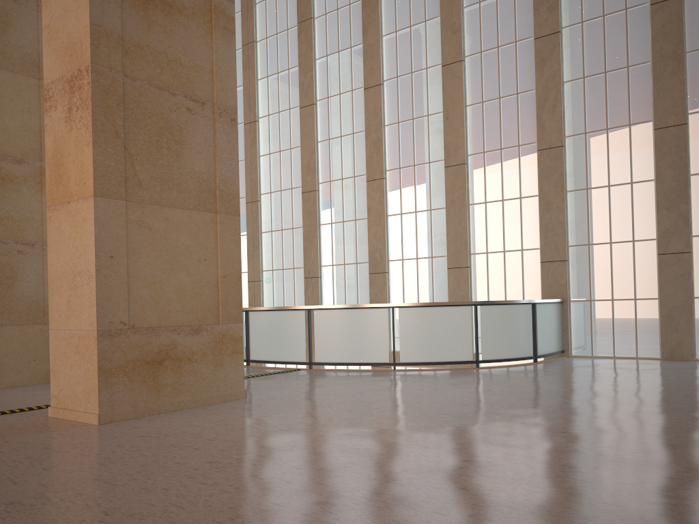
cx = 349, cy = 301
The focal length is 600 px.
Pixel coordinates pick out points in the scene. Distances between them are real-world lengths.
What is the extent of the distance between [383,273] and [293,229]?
16.4ft

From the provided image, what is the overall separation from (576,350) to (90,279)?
46.8 ft

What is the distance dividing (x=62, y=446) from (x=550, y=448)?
6101mm

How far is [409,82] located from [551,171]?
21.4ft

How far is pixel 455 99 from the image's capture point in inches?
811

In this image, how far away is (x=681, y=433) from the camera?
24.9ft

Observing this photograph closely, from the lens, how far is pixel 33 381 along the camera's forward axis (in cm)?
1492

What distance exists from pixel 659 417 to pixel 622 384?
367 cm

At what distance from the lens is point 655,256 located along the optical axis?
17.0 meters

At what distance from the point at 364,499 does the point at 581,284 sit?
14.8 meters

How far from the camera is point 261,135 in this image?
86.6 ft

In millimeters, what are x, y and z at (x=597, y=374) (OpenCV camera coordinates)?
(5726, 1677, 13941)

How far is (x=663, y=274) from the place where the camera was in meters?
16.8

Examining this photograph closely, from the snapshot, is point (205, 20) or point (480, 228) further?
point (480, 228)

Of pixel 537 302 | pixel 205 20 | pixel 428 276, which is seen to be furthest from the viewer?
pixel 428 276

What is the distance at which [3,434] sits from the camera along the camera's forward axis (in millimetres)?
8734

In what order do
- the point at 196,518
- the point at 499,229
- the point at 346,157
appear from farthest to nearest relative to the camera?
the point at 346,157 → the point at 499,229 → the point at 196,518

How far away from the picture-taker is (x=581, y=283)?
59.9 ft

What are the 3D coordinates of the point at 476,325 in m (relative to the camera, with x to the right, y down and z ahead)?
(3.32, 0.62, 15.85)

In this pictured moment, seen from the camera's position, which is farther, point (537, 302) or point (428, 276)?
point (428, 276)

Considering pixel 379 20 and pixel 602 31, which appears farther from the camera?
pixel 379 20

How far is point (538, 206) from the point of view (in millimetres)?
19004

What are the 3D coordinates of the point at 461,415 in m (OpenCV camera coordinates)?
(1.71, 1.74, 9.21)
